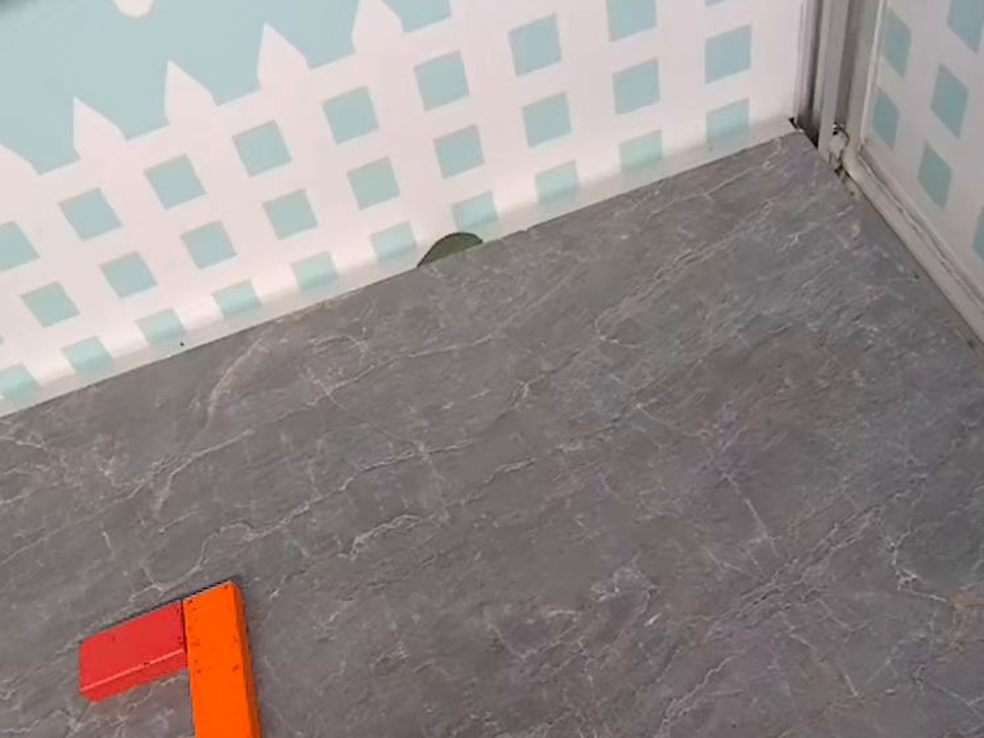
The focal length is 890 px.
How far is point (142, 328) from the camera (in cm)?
65.7
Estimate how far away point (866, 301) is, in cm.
49.4
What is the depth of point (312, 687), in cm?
45.5
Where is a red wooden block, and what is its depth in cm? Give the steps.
Position in the image: (132, 649)
Opposite edges: (79, 672), (185, 633)
Size in pixels = sqrt((185 - 79)**2 + (672 - 633)**2) = 113 px
True size ~ 6.3 cm
Depth = focal length * true size / size in pixels = 890 * 6.3 / 113 = 49.6 cm
